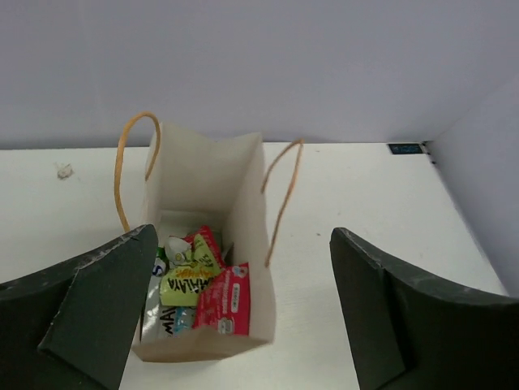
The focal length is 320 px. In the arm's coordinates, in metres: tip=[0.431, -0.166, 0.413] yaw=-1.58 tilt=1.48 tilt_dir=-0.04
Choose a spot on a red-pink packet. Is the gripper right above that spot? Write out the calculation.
Red-pink packet: pixel (224, 298)
Where the gripper would land: (173, 351)
Offset right in the image ≈ 0.040 m
Offset up in the image ≈ 0.036 m
Image right, in the arm's axes = (cos(yaw), sin(yaw)) = (cos(-1.58), sin(-1.58)) = (-0.009, -1.000)
Image up, in the arm's axes = (-sin(yaw), cos(yaw)) = (1.000, -0.009)
Move = offset right × image right + offset up × image up = 0.040 × (-0.009, -1.000) + 0.036 × (1.000, -0.009) = (0.036, -0.040) m
Goal = tip + move = (0.431, -0.166) + (0.036, -0.040) = (0.467, -0.206) m
Distance to move = √(0.036² + (-0.040)²) = 0.054 m
Lined up (within 0.02 m)? 0.054 ≥ 0.02, so no
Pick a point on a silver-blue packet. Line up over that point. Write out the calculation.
Silver-blue packet: pixel (166, 319)
Where the gripper would land: (173, 351)
Offset right in the image ≈ -0.018 m
Offset up in the image ≈ 0.025 m
Image right, in the arm's axes = (cos(yaw), sin(yaw)) = (cos(-1.58), sin(-1.58)) = (-0.009, -1.000)
Image up, in the arm's axes = (-sin(yaw), cos(yaw)) = (1.000, -0.009)
Move = offset right × image right + offset up × image up = -0.018 × (-0.009, -1.000) + 0.025 × (1.000, -0.009) = (0.025, 0.018) m
Goal = tip + move = (0.431, -0.166) + (0.025, 0.018) = (0.456, -0.148) m
Distance to move = √(0.025² + 0.018²) = 0.031 m
Lined up already (within 0.02 m)? 0.031 ≥ 0.02, so no
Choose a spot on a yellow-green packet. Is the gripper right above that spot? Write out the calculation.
Yellow-green packet: pixel (190, 281)
Where the gripper would land: (173, 351)
Offset right in the image ≈ 0.003 m
Offset up in the image ≈ 0.069 m
Image right, in the arm's axes = (cos(yaw), sin(yaw)) = (cos(-1.58), sin(-1.58)) = (-0.009, -1.000)
Image up, in the arm's axes = (-sin(yaw), cos(yaw)) = (1.000, -0.009)
Move = offset right × image right + offset up × image up = 0.003 × (-0.009, -1.000) + 0.069 × (1.000, -0.009) = (0.069, -0.004) m
Goal = tip + move = (0.431, -0.166) + (0.069, -0.004) = (0.500, -0.170) m
Distance to move = √(0.069² + (-0.004)²) = 0.069 m
Lined up (within 0.02 m)? 0.069 ≥ 0.02, so no
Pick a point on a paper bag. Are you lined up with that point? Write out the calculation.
Paper bag: pixel (250, 203)
Where the gripper would land: (173, 351)
Offset right in the image ≈ 0.050 m
Offset up in the image ≈ 0.124 m
Image right, in the arm's axes = (cos(yaw), sin(yaw)) = (cos(-1.58), sin(-1.58)) = (-0.009, -1.000)
Image up, in the arm's axes = (-sin(yaw), cos(yaw)) = (1.000, -0.009)
Move = offset right × image right + offset up × image up = 0.050 × (-0.009, -1.000) + 0.124 × (1.000, -0.009) = (0.124, -0.051) m
Goal = tip + move = (0.431, -0.166) + (0.124, -0.051) = (0.555, -0.217) m
Distance to move = √(0.124² + (-0.051)²) = 0.134 m
Lined up (within 0.02 m)? 0.134 ≥ 0.02, so no
